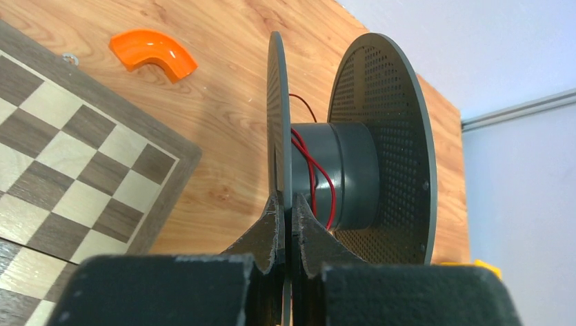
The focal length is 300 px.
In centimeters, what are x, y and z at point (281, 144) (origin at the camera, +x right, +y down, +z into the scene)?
(-0.3, -0.8, 12.8)

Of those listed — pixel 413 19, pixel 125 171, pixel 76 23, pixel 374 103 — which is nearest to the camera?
pixel 374 103

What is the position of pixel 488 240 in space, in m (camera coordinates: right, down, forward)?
(0.539, 0.209, 0.787)

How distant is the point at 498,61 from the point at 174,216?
2.510 feet

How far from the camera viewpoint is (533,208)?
73.2 centimetres

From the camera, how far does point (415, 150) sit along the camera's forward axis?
14.1 centimetres

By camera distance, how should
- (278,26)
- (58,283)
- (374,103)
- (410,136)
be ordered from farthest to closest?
(278,26) → (58,283) → (374,103) → (410,136)

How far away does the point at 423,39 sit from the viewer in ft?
2.119

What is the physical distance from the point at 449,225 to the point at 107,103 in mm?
721

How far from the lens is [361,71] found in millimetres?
201

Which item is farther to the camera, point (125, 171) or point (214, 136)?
point (214, 136)

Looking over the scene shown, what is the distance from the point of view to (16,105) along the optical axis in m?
0.233

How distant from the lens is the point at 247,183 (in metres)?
0.378

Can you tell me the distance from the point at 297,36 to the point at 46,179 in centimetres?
39.6

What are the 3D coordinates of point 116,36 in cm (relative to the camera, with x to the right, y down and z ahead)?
(-17.1, -12.7, 29.8)

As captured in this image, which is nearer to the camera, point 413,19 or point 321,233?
point 321,233

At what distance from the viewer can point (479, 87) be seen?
30.25 inches

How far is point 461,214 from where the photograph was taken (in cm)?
75.2

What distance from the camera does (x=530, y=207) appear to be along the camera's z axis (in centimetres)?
73.8

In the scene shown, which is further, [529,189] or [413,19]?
[529,189]

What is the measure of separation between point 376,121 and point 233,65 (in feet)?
0.901

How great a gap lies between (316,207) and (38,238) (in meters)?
0.213

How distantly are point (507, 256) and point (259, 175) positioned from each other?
28.60 inches
